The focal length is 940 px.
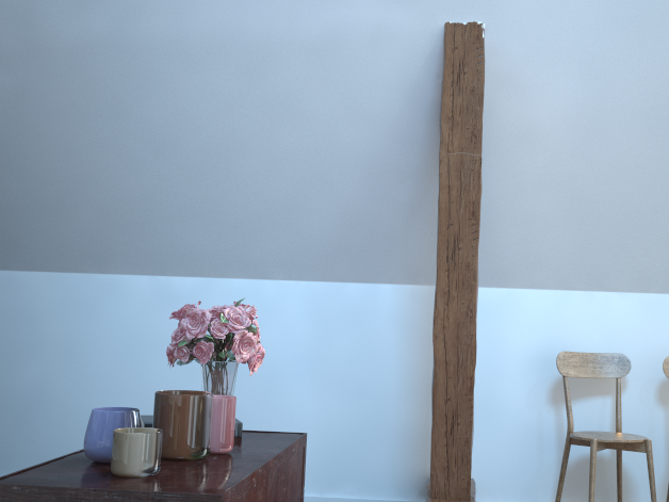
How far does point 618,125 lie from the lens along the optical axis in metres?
3.50

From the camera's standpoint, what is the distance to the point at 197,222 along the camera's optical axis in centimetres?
403

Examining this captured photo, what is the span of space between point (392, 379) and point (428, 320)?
30cm

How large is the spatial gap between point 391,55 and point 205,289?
4.56 feet

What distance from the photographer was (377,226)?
3.92 m

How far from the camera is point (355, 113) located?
3621mm

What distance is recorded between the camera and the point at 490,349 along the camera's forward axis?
4.02m

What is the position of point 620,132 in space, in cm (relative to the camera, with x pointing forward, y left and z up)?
(352, -109, 45)

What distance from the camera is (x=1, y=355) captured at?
4.29 metres

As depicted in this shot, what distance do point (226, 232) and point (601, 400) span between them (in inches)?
68.1

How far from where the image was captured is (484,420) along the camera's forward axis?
4.00 metres

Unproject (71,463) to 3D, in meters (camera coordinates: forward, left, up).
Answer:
(1.97, 0.52, -0.42)

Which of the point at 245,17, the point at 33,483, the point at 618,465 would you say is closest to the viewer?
the point at 33,483

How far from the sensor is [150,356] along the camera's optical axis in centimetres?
421

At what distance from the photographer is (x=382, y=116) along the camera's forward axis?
11.9 feet

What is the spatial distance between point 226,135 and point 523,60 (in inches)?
47.3

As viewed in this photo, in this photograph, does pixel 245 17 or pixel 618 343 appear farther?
pixel 618 343

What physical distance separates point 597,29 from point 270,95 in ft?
4.09

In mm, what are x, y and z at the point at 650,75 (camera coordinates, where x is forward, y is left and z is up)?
(3362, -1157, 643)

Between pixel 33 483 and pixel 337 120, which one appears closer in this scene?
pixel 33 483

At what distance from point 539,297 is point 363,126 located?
109cm

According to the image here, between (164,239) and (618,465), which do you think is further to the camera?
(164,239)

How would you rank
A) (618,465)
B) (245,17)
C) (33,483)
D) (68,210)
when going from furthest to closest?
(68,210)
(618,465)
(245,17)
(33,483)
